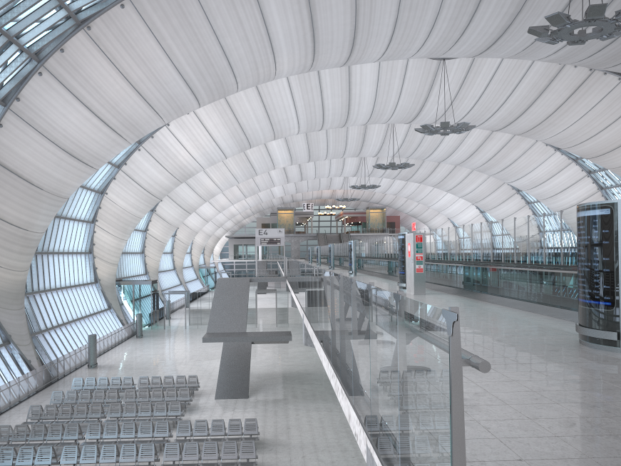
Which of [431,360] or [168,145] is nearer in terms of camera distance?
[431,360]

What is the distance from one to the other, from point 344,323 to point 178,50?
2395 cm

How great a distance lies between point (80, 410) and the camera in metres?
22.6

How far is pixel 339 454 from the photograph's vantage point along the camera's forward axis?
19.4 meters

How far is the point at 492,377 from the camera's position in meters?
6.34

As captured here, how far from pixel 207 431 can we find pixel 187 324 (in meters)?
33.3

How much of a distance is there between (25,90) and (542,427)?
1018 inches

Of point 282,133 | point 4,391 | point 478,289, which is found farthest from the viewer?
point 282,133

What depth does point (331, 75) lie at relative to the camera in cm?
4359

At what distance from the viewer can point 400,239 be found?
2039cm

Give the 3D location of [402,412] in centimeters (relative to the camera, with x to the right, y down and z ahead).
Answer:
(46, 90, 317)

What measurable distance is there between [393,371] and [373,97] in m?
44.6

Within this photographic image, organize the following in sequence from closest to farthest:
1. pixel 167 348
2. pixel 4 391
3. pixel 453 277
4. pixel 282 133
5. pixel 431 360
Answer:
pixel 431 360
pixel 453 277
pixel 4 391
pixel 167 348
pixel 282 133

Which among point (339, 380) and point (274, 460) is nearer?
point (339, 380)

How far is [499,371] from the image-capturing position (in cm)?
664

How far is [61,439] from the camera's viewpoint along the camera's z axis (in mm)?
20324

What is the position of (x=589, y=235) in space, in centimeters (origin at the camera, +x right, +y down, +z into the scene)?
(360, 3, 816)

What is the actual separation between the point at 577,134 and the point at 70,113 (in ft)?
127

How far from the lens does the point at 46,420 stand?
902 inches

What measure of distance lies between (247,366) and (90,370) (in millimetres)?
10185

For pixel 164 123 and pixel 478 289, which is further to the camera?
pixel 164 123

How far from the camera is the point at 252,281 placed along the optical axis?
1274 inches

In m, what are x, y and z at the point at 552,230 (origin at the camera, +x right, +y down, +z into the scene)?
(5.96, -0.06, 15.64)
